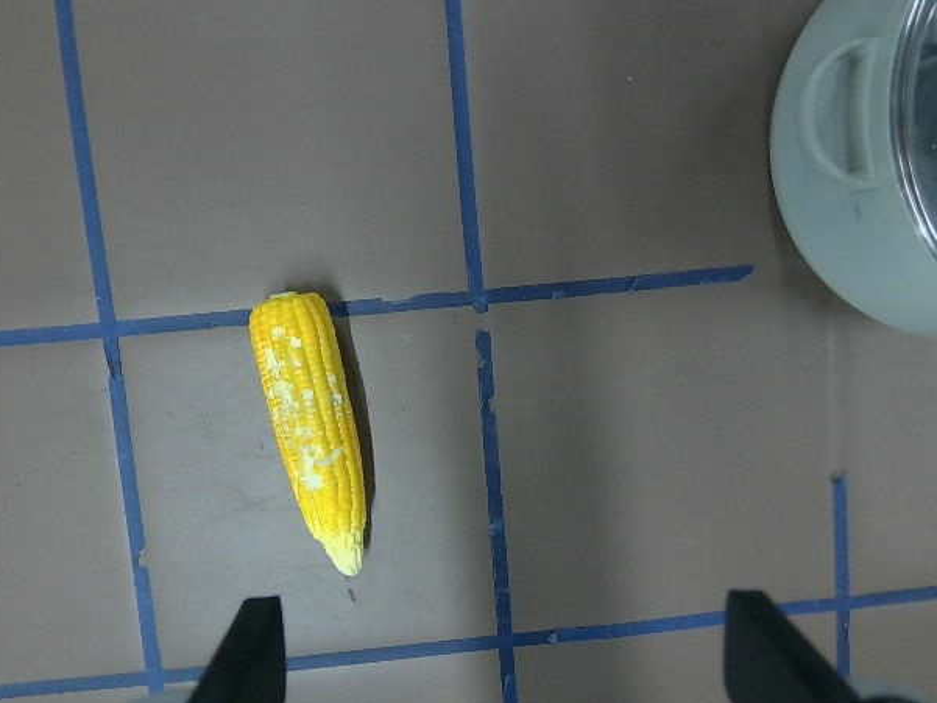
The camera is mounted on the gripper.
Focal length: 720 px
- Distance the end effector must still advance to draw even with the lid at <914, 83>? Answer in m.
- 0.203m
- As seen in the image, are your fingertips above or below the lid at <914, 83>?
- below
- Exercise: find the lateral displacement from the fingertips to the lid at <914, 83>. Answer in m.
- 0.210m to the right
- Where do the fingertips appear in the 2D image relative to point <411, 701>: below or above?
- above
